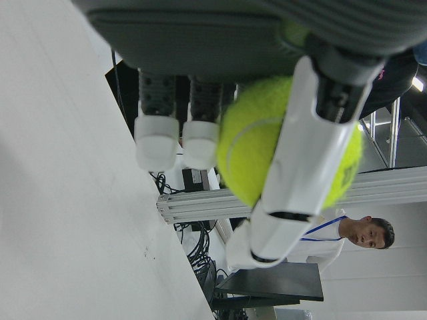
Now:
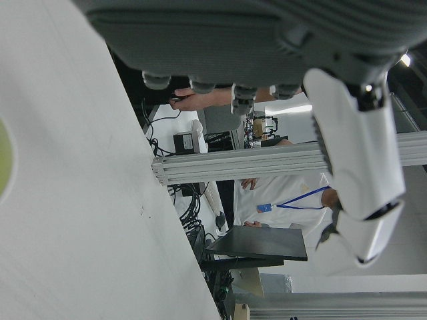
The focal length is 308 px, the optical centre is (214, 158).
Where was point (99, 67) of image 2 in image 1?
[102, 109]
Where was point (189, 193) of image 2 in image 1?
[199, 228]
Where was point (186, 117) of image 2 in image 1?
hidden
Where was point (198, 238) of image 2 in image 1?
[209, 275]
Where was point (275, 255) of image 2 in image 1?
[290, 294]
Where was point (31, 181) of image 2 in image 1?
[26, 229]
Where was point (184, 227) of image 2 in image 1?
[193, 264]
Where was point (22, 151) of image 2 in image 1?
[18, 199]
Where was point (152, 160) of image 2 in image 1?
[157, 198]
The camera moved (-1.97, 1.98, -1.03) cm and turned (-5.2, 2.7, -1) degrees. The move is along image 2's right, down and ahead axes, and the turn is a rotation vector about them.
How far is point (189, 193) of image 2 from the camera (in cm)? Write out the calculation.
In image 1: (199, 228)
Lens distortion: small
Without the rotation = (199, 228) rotated by (5.2, -2.7, 1) degrees = (184, 199)
Disparity in y = 199 - 193 = 6 px, too small to triangulate
Depth by eye: about 105.8 cm
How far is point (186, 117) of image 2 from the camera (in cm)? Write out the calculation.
In image 1: hidden, so can't triangulate
Depth by eye: about 125.5 cm
